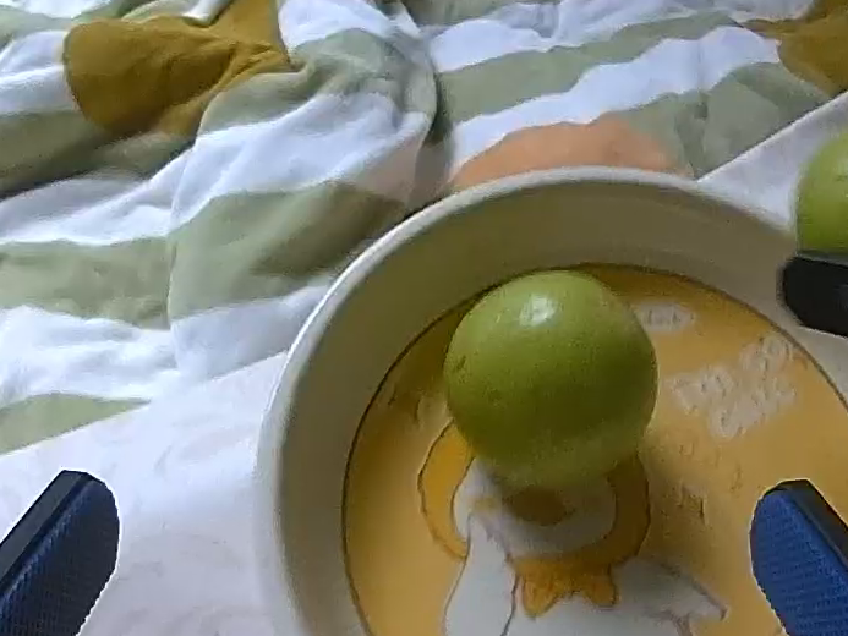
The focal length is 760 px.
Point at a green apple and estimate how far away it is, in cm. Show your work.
Pixel: (548, 369)
Opposite edges: (463, 434), (640, 325)
Size in the image = sqrt((640 - 463)^2 + (434 - 325)^2) = 208 px
Real size: about 5.0 cm
Depth = focal length * real size / size in the image = 760 * 5.0 / 208 = 18.3 cm
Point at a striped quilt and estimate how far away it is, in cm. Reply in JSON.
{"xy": [31, 143], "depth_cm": 48.0}
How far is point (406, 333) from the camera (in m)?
0.213
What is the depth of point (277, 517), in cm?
15.9
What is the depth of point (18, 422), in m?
0.359
